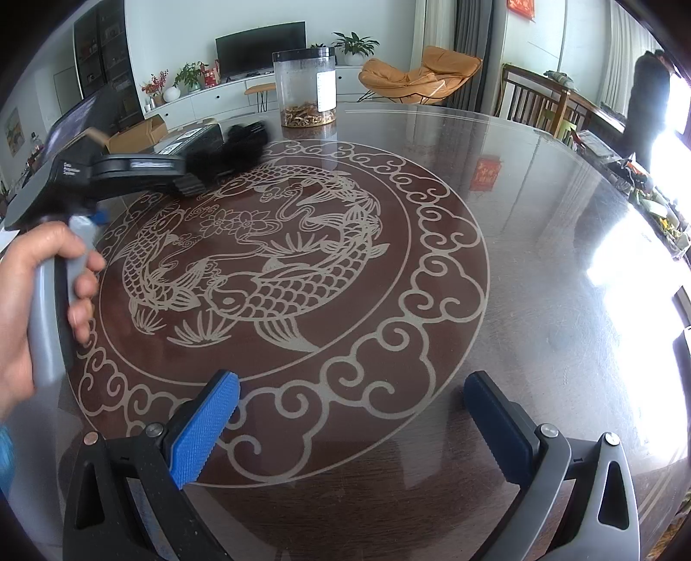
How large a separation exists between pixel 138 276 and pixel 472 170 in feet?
1.056

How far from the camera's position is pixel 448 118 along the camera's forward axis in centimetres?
36.2

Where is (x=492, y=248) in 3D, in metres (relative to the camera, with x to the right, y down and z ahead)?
(0.101, -0.034, 0.166)

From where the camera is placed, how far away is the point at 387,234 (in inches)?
6.74

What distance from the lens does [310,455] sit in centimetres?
9.5

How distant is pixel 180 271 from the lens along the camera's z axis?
0.506ft

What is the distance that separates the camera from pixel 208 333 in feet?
0.420

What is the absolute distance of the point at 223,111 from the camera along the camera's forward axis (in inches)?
76.11

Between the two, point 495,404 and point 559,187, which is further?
point 559,187

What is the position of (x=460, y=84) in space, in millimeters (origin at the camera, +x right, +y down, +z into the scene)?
(802, -1544, 1350)

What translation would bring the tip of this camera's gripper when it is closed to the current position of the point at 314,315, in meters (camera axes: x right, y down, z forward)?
(-0.019, -0.027, 0.006)

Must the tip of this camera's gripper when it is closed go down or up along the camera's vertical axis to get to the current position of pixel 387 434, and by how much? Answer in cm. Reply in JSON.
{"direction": "down", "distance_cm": 2.1}

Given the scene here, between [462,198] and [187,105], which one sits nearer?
[462,198]

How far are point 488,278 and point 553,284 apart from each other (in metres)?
0.058

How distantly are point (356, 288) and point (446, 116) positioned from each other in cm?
41.8

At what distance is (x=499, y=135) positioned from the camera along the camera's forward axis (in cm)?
33.6

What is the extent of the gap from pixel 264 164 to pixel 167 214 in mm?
109

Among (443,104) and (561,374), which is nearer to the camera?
(561,374)

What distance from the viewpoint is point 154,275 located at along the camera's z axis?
0.503ft

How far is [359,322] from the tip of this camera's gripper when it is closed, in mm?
25

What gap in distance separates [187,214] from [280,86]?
235 millimetres

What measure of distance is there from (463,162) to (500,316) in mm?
201

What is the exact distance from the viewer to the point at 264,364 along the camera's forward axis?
0.391 ft

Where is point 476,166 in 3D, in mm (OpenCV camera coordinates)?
(138, -143, 243)

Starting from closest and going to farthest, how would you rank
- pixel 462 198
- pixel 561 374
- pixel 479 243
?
pixel 561 374, pixel 479 243, pixel 462 198

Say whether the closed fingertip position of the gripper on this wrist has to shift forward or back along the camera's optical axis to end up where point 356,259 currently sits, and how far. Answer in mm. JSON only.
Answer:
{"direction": "forward", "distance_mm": 29}

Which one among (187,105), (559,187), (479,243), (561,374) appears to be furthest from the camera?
(187,105)
